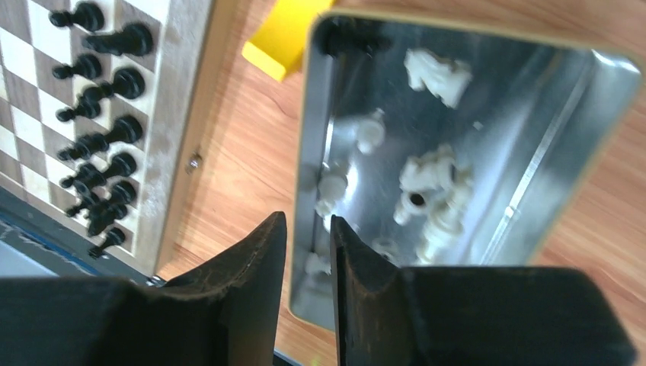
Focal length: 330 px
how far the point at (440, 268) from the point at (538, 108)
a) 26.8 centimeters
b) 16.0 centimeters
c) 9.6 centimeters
b
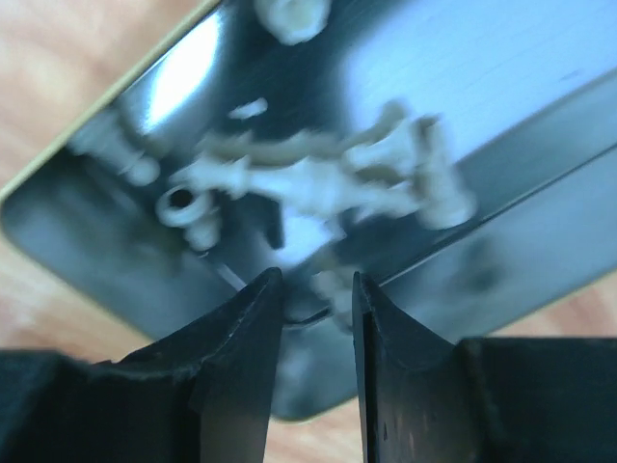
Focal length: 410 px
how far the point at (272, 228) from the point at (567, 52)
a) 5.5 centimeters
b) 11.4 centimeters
b
